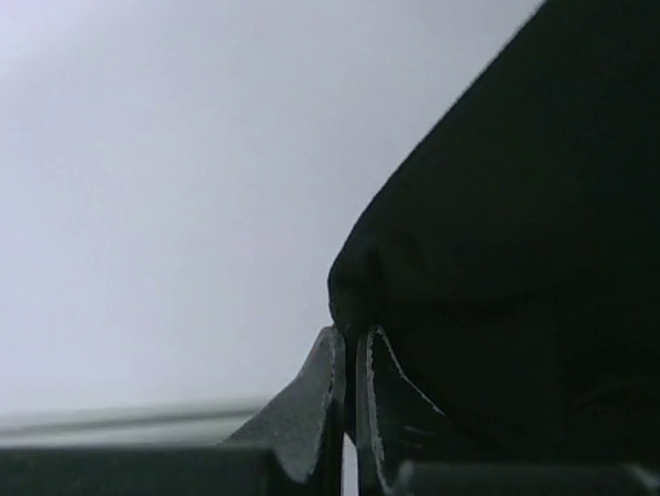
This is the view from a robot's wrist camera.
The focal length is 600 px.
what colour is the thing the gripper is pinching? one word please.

black

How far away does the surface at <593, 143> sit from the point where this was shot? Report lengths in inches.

Around 8.0 inches.

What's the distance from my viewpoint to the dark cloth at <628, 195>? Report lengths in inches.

Around 8.1 inches.

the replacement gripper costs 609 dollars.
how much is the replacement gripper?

609 dollars

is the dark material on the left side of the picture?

no, the dark material is on the right side.

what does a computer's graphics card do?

it handles drawing the images that get shown on the screen.

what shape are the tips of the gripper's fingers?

they're tapered, narrowing towards the top where they meet.

